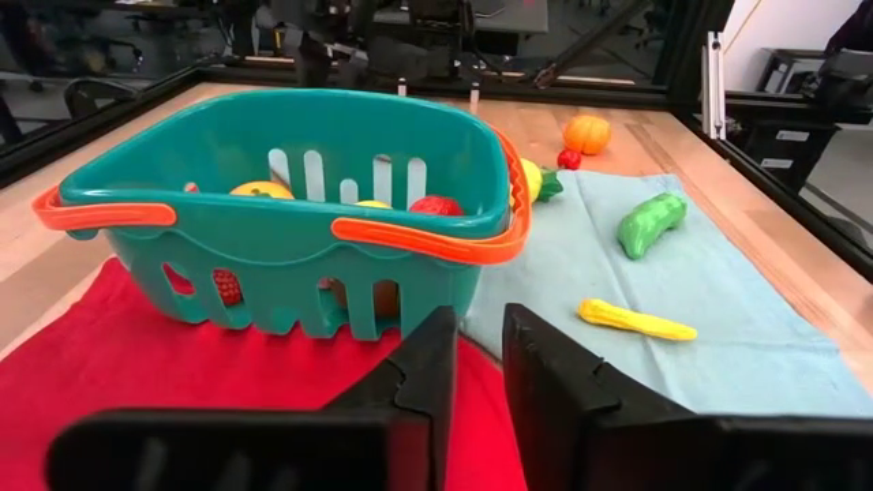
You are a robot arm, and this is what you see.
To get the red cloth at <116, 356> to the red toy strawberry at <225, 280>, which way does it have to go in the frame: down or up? up
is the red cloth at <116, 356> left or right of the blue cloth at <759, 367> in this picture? left
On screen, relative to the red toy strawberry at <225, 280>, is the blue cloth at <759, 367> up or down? down
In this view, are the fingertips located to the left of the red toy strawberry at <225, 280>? No.
